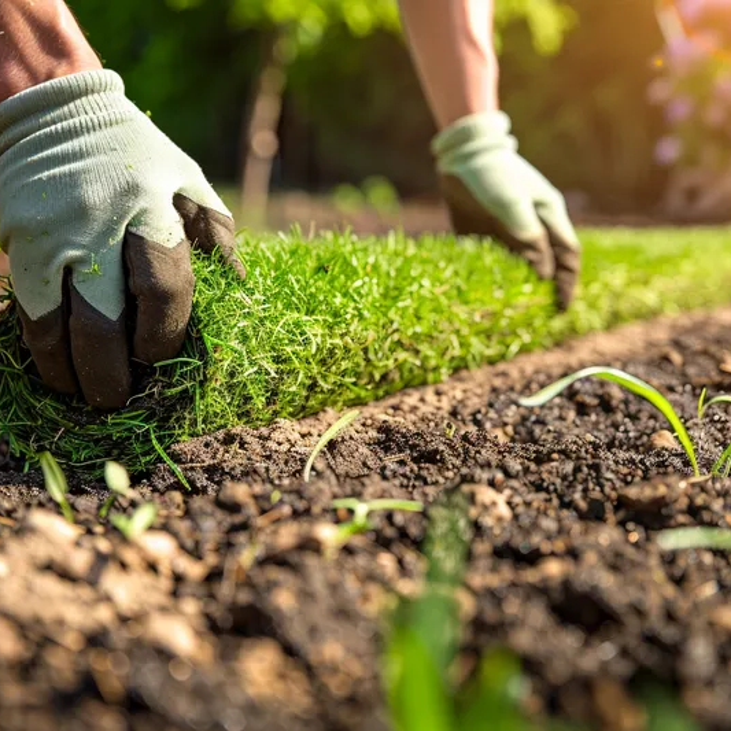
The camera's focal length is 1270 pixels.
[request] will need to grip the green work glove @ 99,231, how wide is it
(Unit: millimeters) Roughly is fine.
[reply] 130 millimetres
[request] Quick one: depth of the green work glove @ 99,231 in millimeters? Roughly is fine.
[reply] 716 millimetres
